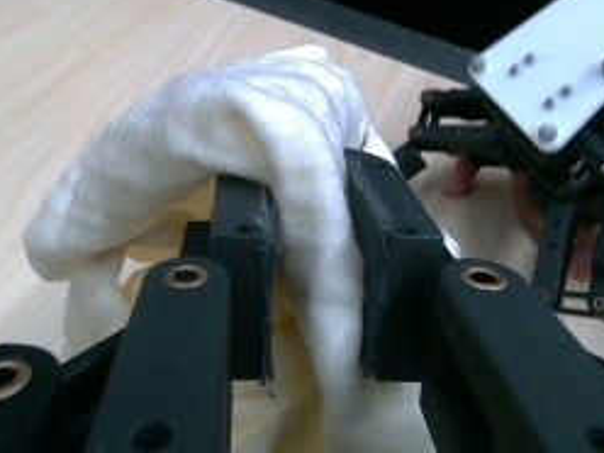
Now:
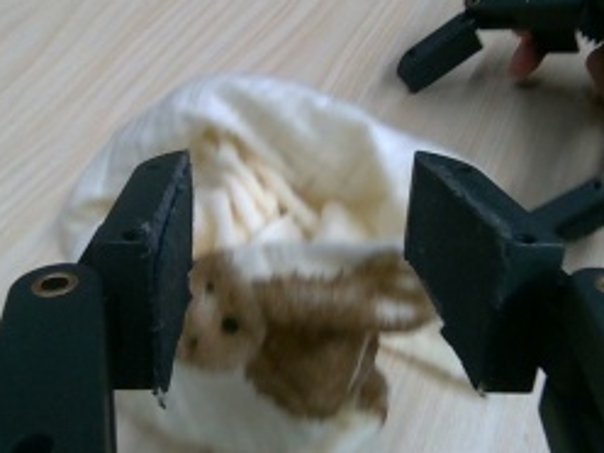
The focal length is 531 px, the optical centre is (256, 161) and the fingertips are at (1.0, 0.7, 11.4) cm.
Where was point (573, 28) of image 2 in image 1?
[492, 156]
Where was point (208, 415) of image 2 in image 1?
out of view
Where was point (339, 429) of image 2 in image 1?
out of view
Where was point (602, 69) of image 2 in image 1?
[519, 188]
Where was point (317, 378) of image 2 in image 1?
out of view
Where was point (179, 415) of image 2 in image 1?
out of view
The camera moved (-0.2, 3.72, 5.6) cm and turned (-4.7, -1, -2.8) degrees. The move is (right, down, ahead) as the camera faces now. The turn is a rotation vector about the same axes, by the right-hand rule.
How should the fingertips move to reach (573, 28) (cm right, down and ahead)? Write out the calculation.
In image 1: (492, 156)
Lens distortion: small
With the camera's turn undone = (492, 156) rotated by (4.7, 1, 2.8) degrees = (505, 124)
Shift in y = 124 - 28 = 96 px
Pixels from centre = 124 - 161 = -37 px
Depth = (focal length * move down - pixels from centre * move ahead) / shift = (531 * 3.72 - (-37) * 5.6) / 96 = (1975.32 - (-207.2)) / 96 = 2182.52 / 96 = 22.7 cm
Right of the camera ≈ 13.7 cm
Down from the camera ≈ -5.8 cm
From the fingertips = (right, down, depth) - fingertips = (13.7, -5.8, 22.7) - (1.0, 0.7, 11.4) = (12.7, -6.5, 11.3) cm
Between the fingers? no
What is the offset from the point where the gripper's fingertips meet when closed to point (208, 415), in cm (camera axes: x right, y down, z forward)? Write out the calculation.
In image 1: out of view, so can't triangulate
Estimated depth ≈ 15.4 cm
Right of the camera = (x - centre x) * depth / focal length = (208 - 256) * 15.4 / 531 = -1.4 cm
Down from the camera = (y - centre y) * depth / focal length = (415 - 161) * 15.4 / 531 = 7.4 cm
From the fingertips = (right, down, depth) - fingertips = (-1.4, 7.4, 15.4) - (1.0, 0.7, 11.4) = (-2.4, 6.7, 4.0) cm
Between the fingers? no
